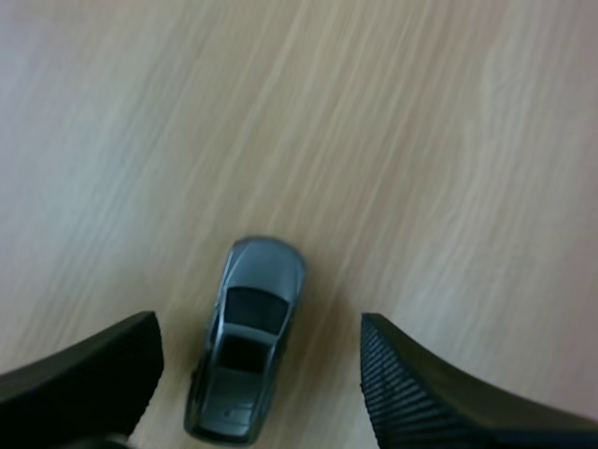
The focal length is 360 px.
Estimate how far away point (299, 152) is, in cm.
13.3
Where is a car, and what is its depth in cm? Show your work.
Location: (231, 392)
Edge pixels: (207, 331), (283, 352)
Span in the image = √((283 - 207)² + (352 - 331)²) = 79 px
True span ≈ 2.4 cm
Depth = focal length · true span / span in the image = 360 · 2.4 / 79 = 10.9 cm
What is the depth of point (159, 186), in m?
0.13
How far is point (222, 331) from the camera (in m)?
0.11
